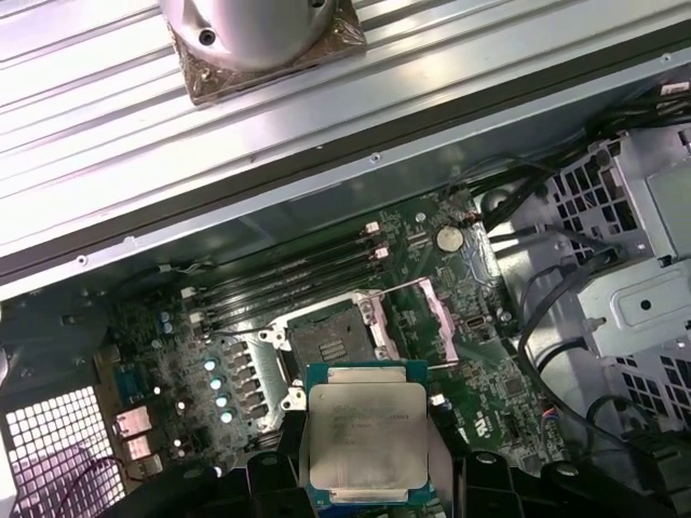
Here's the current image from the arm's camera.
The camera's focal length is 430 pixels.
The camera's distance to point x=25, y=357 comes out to 8.6 inches.
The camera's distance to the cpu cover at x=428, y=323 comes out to 13.0 inches.
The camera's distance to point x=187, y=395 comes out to 13.0 inches.
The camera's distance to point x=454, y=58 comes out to 14.5 inches.
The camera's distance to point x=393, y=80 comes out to 14.5 inches.
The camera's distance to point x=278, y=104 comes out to 14.6 inches.
